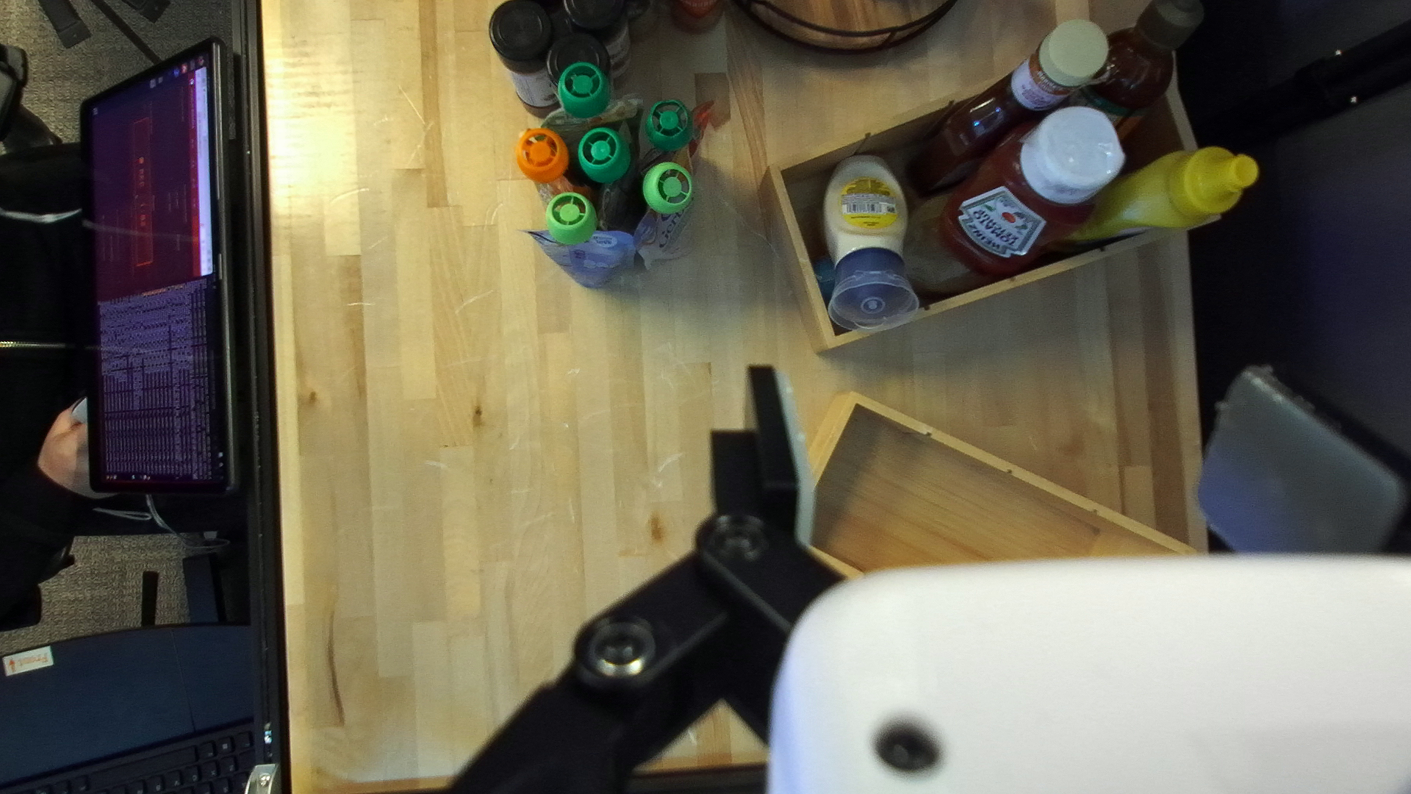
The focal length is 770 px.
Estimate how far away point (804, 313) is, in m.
0.63
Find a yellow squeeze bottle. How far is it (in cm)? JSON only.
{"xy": [1168, 190], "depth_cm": 47.6}
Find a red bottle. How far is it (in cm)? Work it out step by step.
Pixel: (999, 220)
Edge pixels: (993, 151), (1073, 230)
Size in the image = √((1073 - 993)² + (230 - 151)²) = 112 px
Real size ≈ 7.1 cm
Distance = focal length × real size / size in the image = 770 × 7.1 / 112 = 48.8 cm
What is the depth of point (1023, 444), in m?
0.65
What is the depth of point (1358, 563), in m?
0.08
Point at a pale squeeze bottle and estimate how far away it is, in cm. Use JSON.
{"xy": [865, 212], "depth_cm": 57.1}
